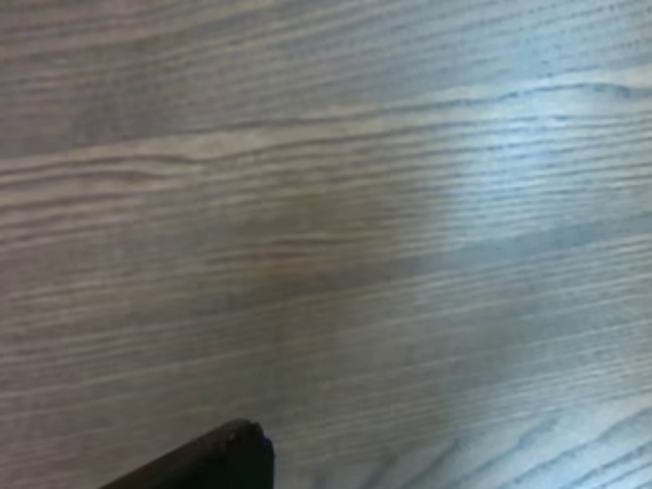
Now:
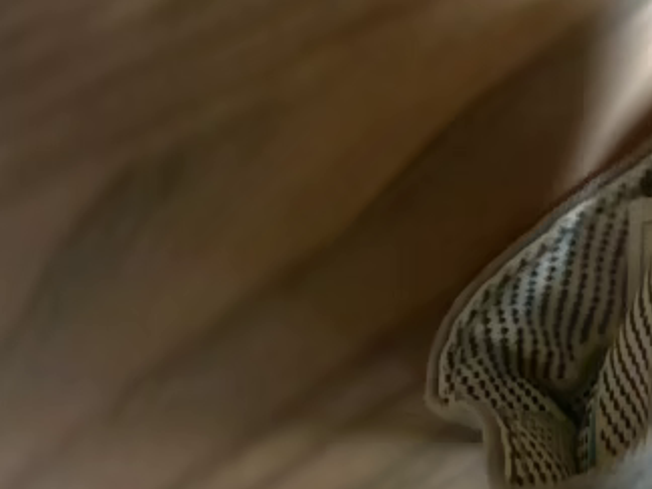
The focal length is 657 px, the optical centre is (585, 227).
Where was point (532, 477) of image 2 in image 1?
on the gripper
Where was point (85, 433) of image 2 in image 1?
out of view
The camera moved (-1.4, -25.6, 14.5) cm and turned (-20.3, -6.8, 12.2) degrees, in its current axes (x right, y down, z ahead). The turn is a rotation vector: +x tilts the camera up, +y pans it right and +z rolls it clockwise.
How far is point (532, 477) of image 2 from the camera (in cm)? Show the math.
Match in image 1: it moves with the camera, so can't triangulate
Depth by eye ≈ 7.5 cm
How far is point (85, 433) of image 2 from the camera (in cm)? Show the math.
Match in image 1: out of view, so can't triangulate
Depth by eye ≈ 8.8 cm
